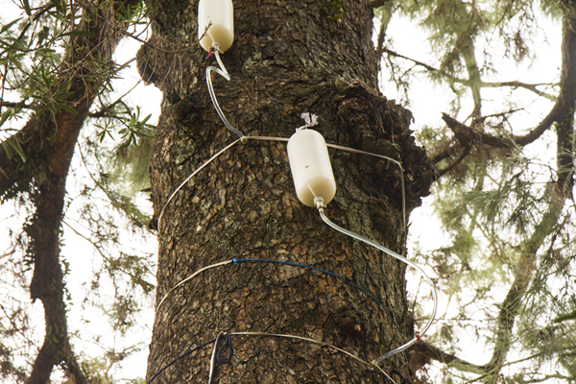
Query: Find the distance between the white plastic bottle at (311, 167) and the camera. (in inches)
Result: 63.8
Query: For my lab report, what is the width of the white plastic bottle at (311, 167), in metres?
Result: 0.084
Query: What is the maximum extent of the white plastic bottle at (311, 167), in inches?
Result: 6.6
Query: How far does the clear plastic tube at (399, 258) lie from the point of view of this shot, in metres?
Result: 1.637
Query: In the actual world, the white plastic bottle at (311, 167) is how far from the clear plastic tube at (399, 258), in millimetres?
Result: 279
